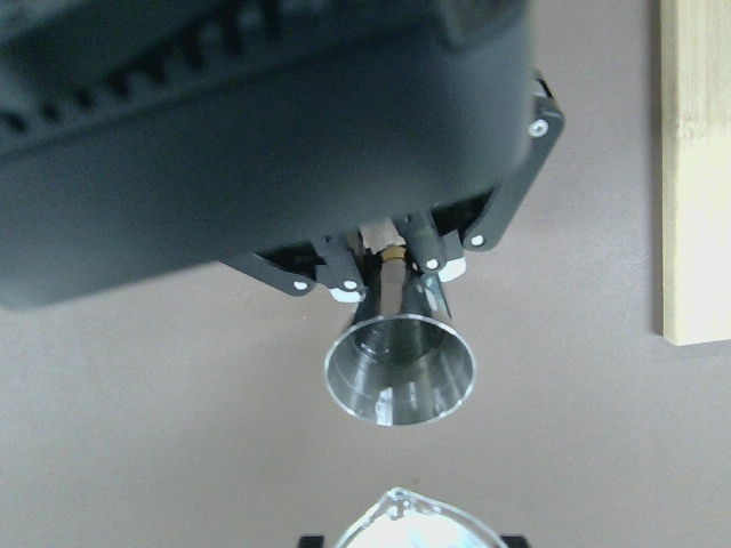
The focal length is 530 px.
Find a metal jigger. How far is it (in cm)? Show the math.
Position in the image: (400, 368)
Endpoints: (372, 422), (442, 292)
Size in the image = √((442 − 372)² + (422 − 292)²) = 148 px
Real size ≈ 5.3 cm
Distance = focal length × real size ÷ size in the image = 530 × 5.3 ÷ 148 = 19.0 cm
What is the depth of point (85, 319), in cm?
37.7
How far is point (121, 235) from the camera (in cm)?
6.6
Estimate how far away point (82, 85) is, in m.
0.053
